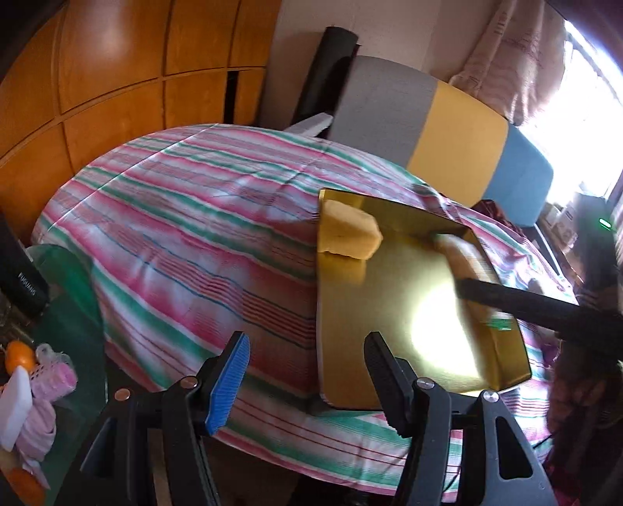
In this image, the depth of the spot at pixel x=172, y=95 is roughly 57 centimetres.
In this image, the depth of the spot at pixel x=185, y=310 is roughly 21 centimetres.
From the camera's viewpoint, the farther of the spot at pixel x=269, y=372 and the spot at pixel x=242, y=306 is the spot at pixel x=242, y=306.
